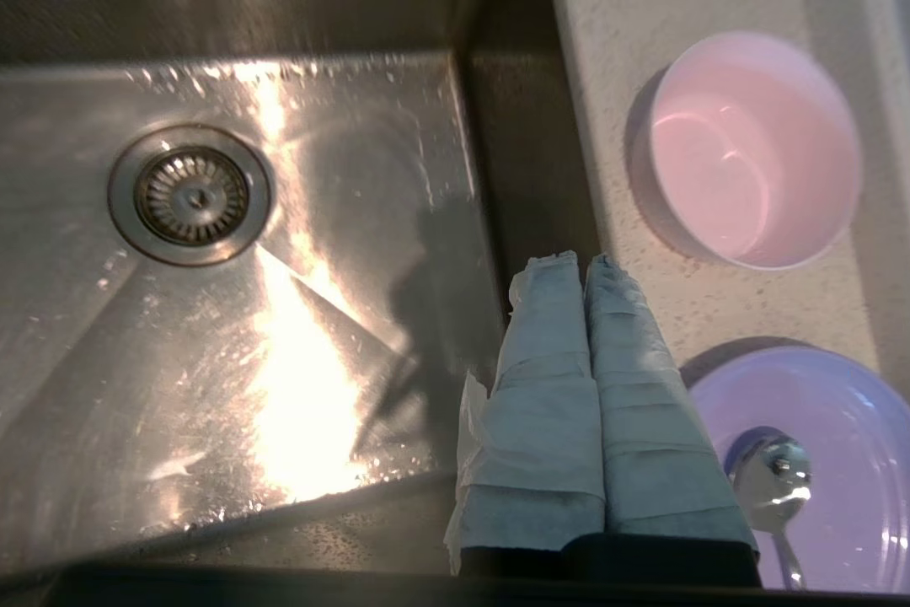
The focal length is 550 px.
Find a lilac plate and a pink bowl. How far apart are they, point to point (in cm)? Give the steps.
Lilac plate: pixel (860, 472), depth ≈ 30.2 cm
Pink bowl: pixel (748, 153), depth ≈ 31.9 cm
Offset across the image ≈ 19.2 cm
Depth offset = 31.9 − 30.2 = 1.7 cm
Distance = √(offset across the image² + depth offset²) = √(19.2² + 1.7²) = 19.3 cm
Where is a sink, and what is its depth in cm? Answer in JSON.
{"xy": [237, 354], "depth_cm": 44.3}
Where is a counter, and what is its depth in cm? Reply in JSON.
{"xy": [710, 304], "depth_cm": 30.5}
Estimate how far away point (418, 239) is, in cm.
49.1
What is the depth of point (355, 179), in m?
0.483
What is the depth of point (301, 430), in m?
0.445
